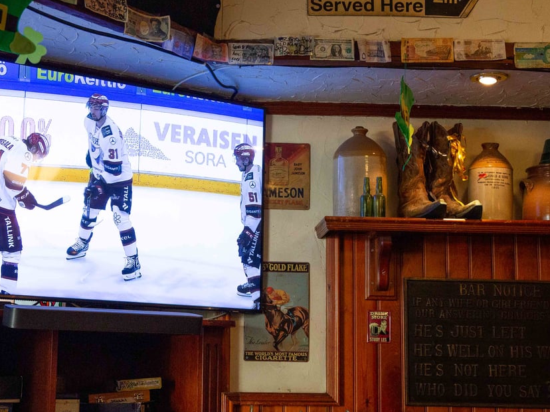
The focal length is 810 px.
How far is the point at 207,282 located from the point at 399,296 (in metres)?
0.78

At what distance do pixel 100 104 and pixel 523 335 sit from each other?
1.92 meters

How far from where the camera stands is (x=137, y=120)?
125 inches

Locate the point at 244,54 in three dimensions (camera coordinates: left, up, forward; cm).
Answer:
(11, 57, 304)

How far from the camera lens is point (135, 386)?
310cm

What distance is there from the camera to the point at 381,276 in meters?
3.28

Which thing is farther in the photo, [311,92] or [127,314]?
[311,92]

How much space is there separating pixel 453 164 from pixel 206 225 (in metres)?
1.05

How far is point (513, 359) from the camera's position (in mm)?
3301

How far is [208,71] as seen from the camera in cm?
320

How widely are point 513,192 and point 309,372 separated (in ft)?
3.82

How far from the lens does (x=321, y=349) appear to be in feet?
10.9

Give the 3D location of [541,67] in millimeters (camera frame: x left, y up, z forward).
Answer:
(-997, 521, 3110)

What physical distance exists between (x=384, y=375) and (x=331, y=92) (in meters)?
1.18

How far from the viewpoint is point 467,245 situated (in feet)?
11.1

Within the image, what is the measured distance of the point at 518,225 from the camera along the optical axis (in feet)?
10.6

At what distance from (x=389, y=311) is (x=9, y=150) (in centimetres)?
160

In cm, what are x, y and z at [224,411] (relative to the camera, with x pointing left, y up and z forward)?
(20, -80, 317)

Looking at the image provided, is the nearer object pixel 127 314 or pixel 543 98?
pixel 127 314

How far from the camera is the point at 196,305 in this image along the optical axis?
3.18 metres

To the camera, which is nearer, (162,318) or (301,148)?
(162,318)
